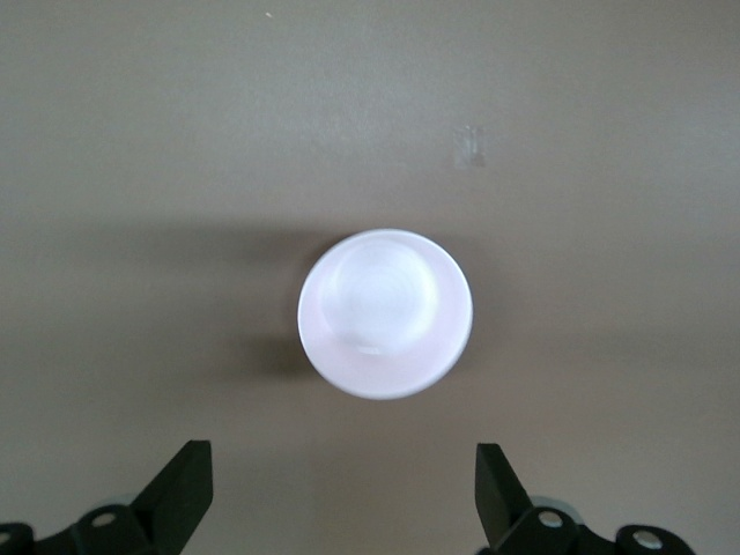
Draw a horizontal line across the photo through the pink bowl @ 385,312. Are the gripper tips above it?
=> No.
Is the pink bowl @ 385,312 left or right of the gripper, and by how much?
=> 0.019 m to the right, approximately.
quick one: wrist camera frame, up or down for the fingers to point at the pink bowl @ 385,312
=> Should be up.
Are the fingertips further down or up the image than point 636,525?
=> The fingertips are further up in the image.
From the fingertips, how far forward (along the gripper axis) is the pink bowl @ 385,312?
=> About 0.181 m.
